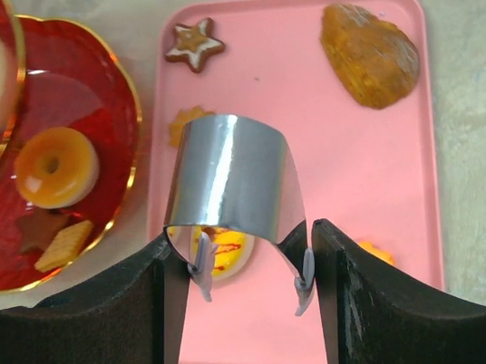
- left or right of the gripper, the pink tray @ <269, 81>?
- right
- What is the depth gap between the gripper fingertips and the orange doughnut @ <55, 162>, along the approach direction only? Round it. Spell it out.
- thirteen centimetres
- Moving forward 8.9 centimetres along where it's aimed, does the hand stay short of the pink tray @ <269, 81>?
- yes
- Where does the orange doughnut @ <55, 162> sit, left or right, with respect to the gripper?
- left
